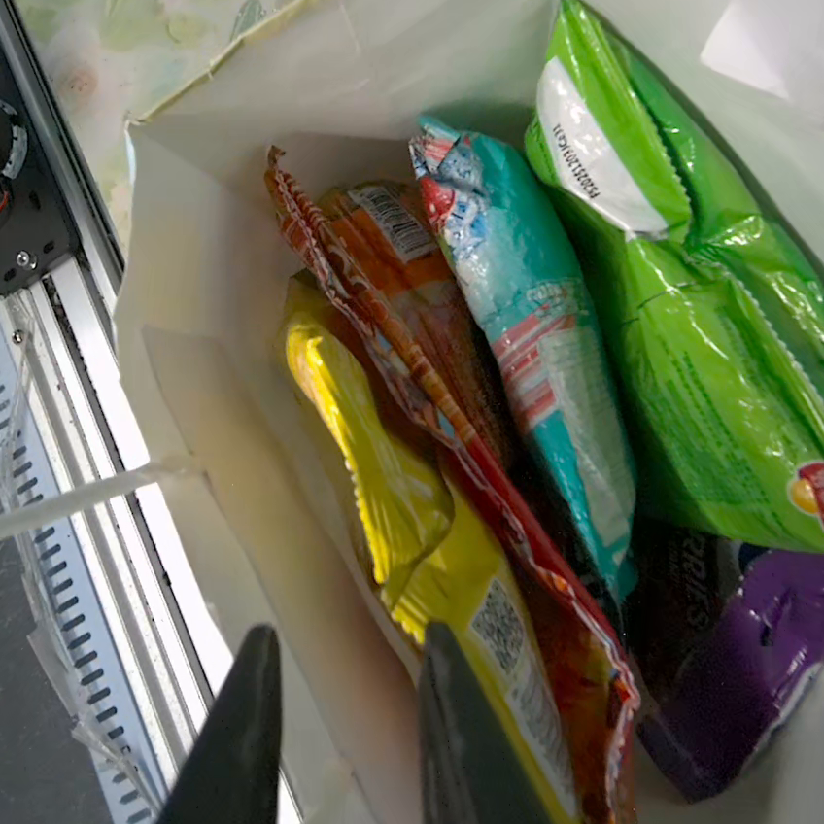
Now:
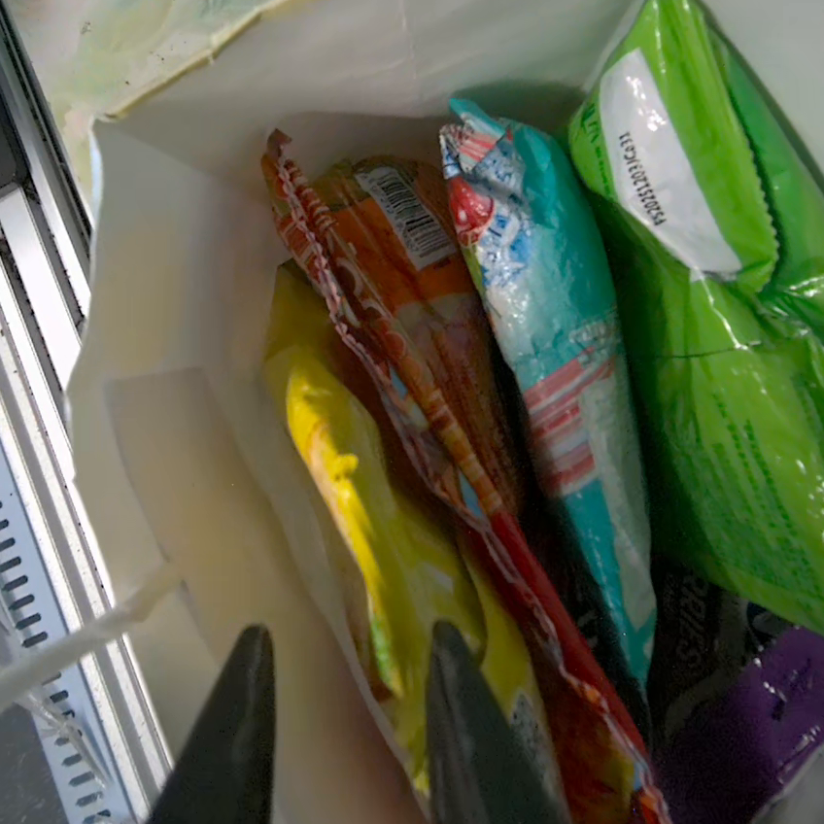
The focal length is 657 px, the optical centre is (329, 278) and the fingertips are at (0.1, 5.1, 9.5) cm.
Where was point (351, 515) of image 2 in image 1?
[339, 433]
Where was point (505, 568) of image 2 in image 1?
[477, 479]
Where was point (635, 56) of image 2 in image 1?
[554, 63]
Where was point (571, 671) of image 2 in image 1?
[540, 564]
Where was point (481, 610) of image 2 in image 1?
[456, 513]
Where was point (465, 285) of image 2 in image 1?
[443, 268]
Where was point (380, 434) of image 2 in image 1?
[369, 382]
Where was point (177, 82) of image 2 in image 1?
[186, 94]
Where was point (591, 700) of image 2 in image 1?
[559, 589]
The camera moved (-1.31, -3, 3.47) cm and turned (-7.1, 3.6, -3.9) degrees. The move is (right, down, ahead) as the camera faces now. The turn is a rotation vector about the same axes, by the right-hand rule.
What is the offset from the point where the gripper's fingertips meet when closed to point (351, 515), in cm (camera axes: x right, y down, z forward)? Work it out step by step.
Same point in image 1: (339, 433)
Lens distortion: small
With the camera's turn undone = (339, 433) rotated by (7.1, -3.6, 3.9) degrees = (290, 348)
Shift in y = 348 - 515 = -167 px
Pixels from centre = 348 - 278 = 70 px
Depth = (focal length * move down - pixels from centre * move ahead) / shift = (657 * (-3) - 70 * 3.47) / (-167) = (-1971 - 242.9) / (-167) = -2213.9 / (-167) = 13.3 cm
Right of the camera: about 0.4 cm
Down from the camera: about 4.4 cm
From the fingertips = (right, down, depth) - fingertips = (0.4, 4.4, 13.3) - (0.1, 5.1, 9.5) = (0.3, -0.7, 3.8) cm
Would the fingertips close on that exact spot? no
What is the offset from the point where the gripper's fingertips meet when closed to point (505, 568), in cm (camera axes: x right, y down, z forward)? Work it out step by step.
Same point in image 1: (477, 479)
Lens distortion: small
With the camera's turn undone = (477, 479) rotated by (7.1, -3.6, 3.9) degrees = (420, 399)
Shift in y = 399 - 568 = -169 px
Pixels from centre = 399 - 278 = 121 px
Depth = (focal length * move down - pixels from centre * move ahead) / shift = (657 * (-3) - 121 * 3.47) / (-169) = (-1971 - 419.87) / (-169) = -2390.87 / (-169) = 14.1 cm
Right of the camera: about 3.8 cm
Down from the camera: about 5.8 cm
From the fingertips = (right, down, depth) - fingertips = (3.8, 5.8, 14.1) - (0.1, 5.1, 9.5) = (3.7, 0.7, 4.6) cm
Would the fingertips close on that exact spot? no
